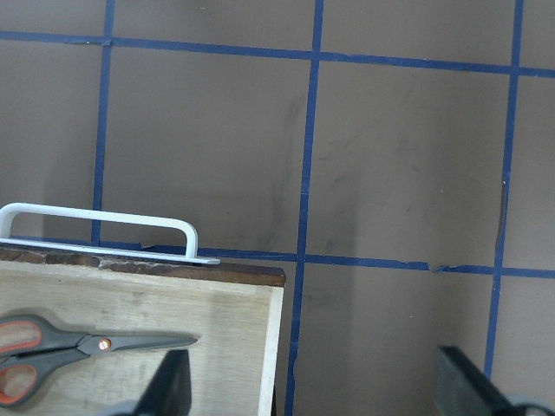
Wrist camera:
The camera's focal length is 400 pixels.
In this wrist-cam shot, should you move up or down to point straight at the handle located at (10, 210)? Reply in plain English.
Up, as the camera sees it.

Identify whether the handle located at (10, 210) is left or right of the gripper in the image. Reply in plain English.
Left, no doubt.

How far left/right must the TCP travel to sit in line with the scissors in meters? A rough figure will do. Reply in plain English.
Best guess: 0.22 m left.

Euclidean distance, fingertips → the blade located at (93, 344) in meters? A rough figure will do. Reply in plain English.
roughly 0.27 m

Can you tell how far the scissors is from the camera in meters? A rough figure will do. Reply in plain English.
0.35 m from the camera.

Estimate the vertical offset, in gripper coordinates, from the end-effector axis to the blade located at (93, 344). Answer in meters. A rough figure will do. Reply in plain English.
You'd move 0.08 m down.

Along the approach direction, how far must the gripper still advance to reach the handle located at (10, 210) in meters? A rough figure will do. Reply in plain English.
About 0.17 m, forward only.

